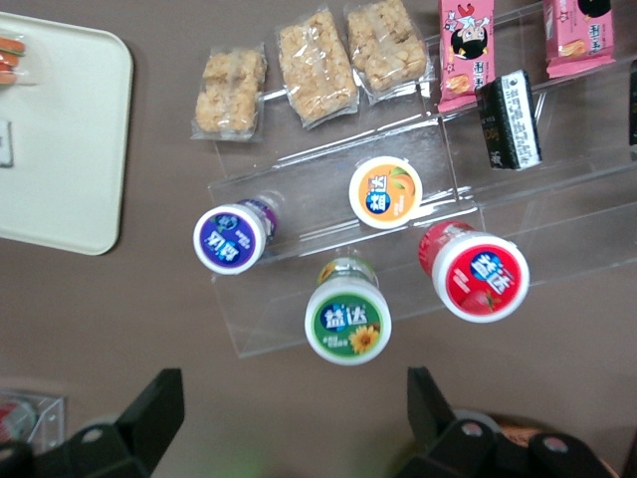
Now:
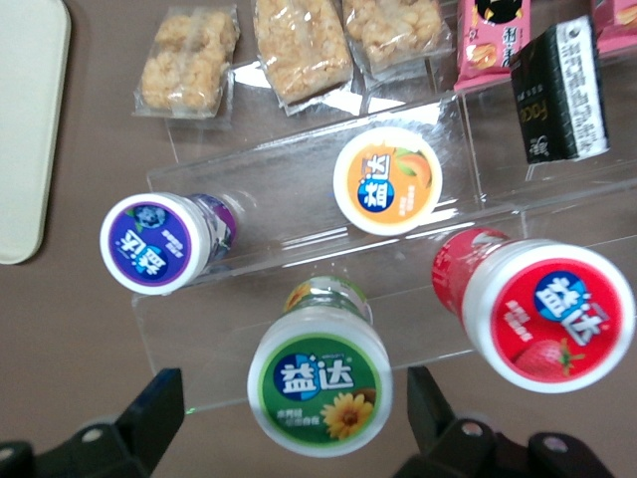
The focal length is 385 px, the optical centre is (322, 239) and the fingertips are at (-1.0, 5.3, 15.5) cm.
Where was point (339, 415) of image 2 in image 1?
[359, 339]
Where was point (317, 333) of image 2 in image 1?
[344, 292]
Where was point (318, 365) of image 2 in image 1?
[346, 311]
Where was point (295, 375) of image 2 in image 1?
[332, 317]
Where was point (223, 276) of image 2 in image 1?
[272, 260]
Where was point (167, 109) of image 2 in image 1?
[216, 132]
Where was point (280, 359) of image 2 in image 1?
[323, 308]
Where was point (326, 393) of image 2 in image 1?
[351, 327]
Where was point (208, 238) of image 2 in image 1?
[264, 234]
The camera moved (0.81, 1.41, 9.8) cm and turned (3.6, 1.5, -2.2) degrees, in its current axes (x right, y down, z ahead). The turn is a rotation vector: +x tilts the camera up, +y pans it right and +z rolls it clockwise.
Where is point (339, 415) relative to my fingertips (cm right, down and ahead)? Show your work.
In image 1: (359, 339)
Lens distortion: small
Corrected for the turn = (359, 339) rotated by (-3.6, -1.5, 2.2) degrees = (345, 366)
Disparity in y = 366 - 415 = -49 px
Pixels from centre = 366 - 239 = 127 px
Depth = (focal length × move down - pixels from centre × move ahead) / disparity = (385 × 1.41 - 127 × 9.8) / (-49) = (542.85 - 1244.6) / (-49) = -701.75 / (-49) = 14.3 cm
Right of the camera = (x - centre x) × depth / focal length = (339 - 322) × 14.3 / 385 = 0.6 cm
Down from the camera = (y - centre y) × depth / focal length = (415 - 239) × 14.3 / 385 = 6.5 cm
Offset = (right, down, depth) - fingertips = (0.6, 6.5, 14.3) - (-1.0, 5.3, 15.5) = (1.6, 1.2, -1.2) cm
Between the fingers? maybe
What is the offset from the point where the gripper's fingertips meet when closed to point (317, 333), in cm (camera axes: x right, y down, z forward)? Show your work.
In image 1: (344, 292)
Lens distortion: small
Corrected for the turn = (344, 292) rotated by (-3.6, -1.5, 2.2) degrees = (332, 317)
Disparity in y = 317 - 333 = -16 px
Pixels from centre = 317 - 239 = 78 px
Depth = (focal length × move down - pixels from centre × move ahead) / disparity = (385 × 1.41 - 78 × 9.8) / (-16) = (542.85 - 764.4) / (-16) = -221.55 / (-16) = 13.8 cm
Right of the camera = (x - centre x) × depth / focal length = (317 - 322) × 13.8 / 385 = -0.2 cm
Down from the camera = (y - centre y) × depth / focal length = (333 - 239) × 13.8 / 385 = 3.4 cm
Offset = (right, down, depth) - fingertips = (-0.2, 3.4, 13.8) - (-1.0, 5.3, 15.5) = (0.8, -1.9, -1.7) cm
Between the fingers? no
